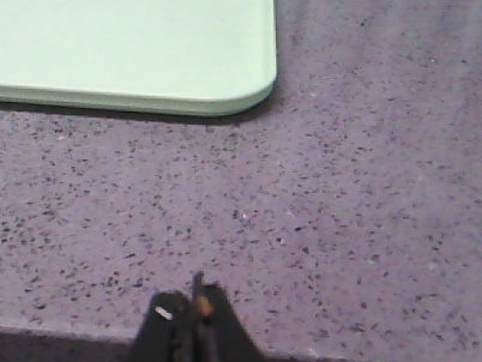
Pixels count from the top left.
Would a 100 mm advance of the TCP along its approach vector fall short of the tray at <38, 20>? Yes.
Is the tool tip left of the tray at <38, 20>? No.
